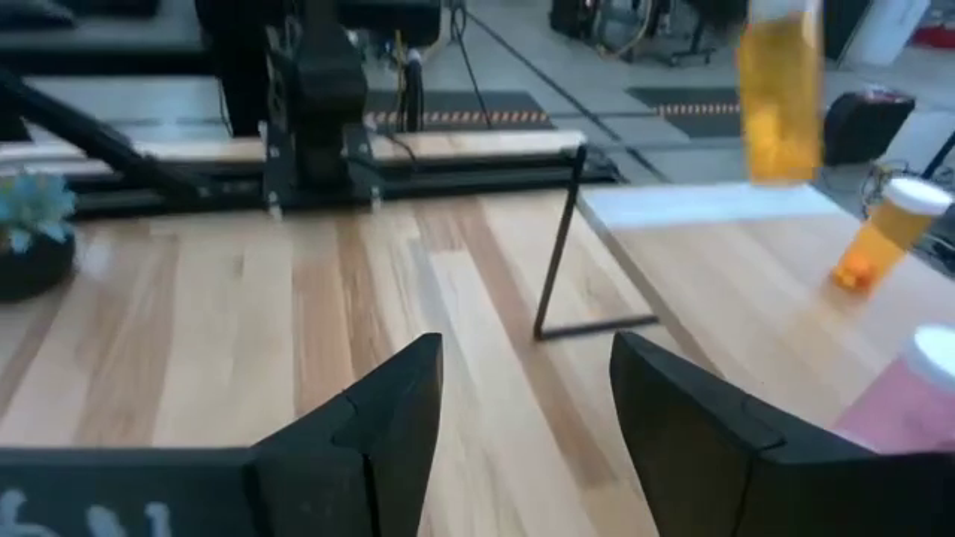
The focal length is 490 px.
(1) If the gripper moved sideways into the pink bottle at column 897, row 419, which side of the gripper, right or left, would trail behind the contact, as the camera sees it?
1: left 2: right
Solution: 1
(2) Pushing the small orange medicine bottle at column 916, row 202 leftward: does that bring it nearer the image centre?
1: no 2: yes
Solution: 2
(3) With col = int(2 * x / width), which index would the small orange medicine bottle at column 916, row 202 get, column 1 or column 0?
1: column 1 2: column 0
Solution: 1
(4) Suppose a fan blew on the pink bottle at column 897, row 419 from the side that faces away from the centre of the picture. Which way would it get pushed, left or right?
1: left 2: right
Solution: 1
